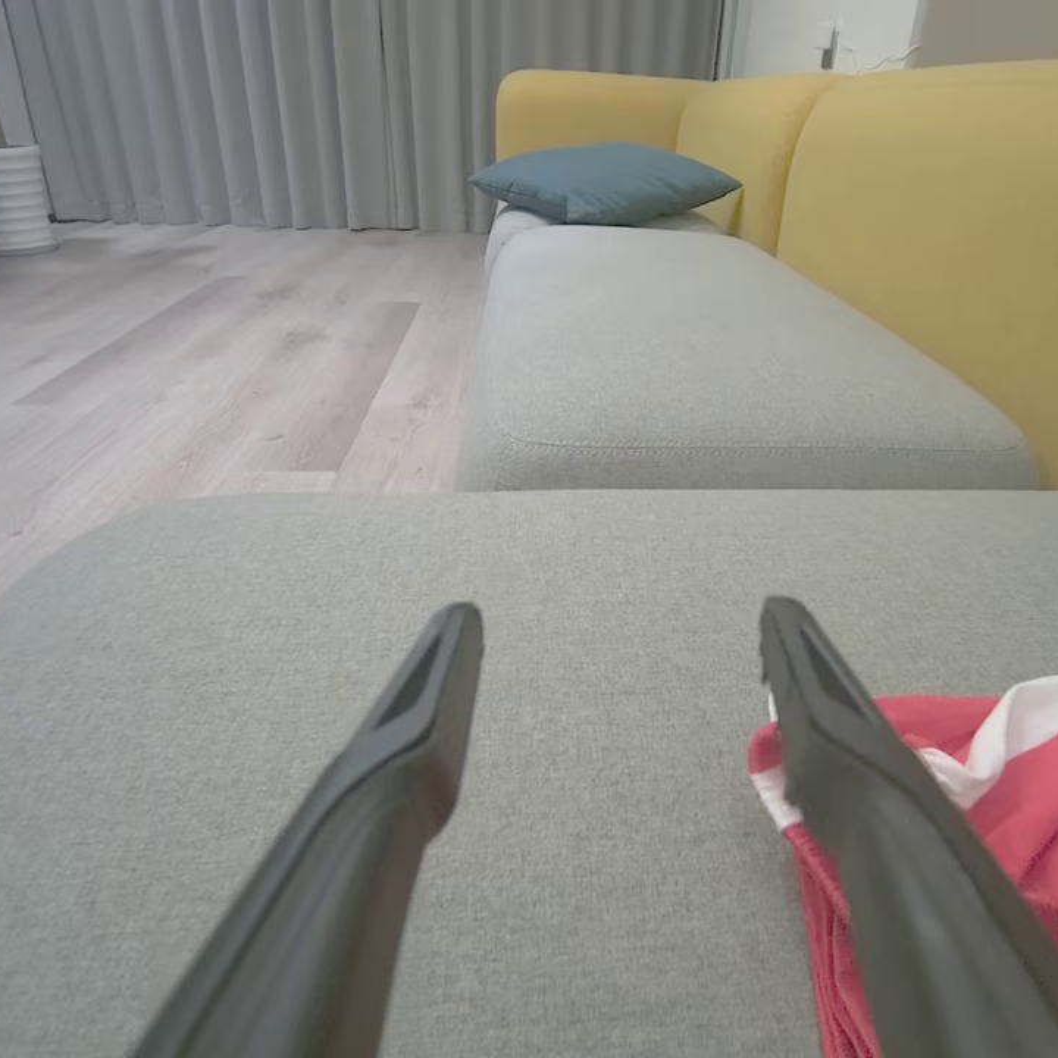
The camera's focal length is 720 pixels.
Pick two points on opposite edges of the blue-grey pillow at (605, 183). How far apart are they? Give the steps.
Physical size ≈ 64.3 cm
Endpoints: (472, 183), (738, 183)
Size in the image = 738 - 472 = 266 px
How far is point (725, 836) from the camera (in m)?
0.241
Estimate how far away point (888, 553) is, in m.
0.402
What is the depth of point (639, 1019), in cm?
19.6
